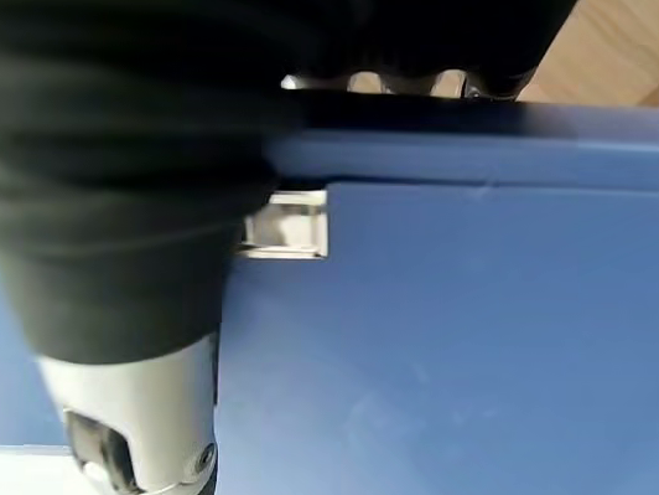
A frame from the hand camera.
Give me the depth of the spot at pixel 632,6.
around 53.3 cm
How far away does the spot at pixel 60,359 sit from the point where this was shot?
around 7.2 cm
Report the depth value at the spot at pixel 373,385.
around 11.9 cm
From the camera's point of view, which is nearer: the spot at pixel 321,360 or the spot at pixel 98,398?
the spot at pixel 98,398
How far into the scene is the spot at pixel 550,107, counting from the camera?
around 9.4 cm
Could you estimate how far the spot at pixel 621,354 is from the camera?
around 11.0 cm
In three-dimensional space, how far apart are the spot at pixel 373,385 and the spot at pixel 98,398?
around 7.6 cm
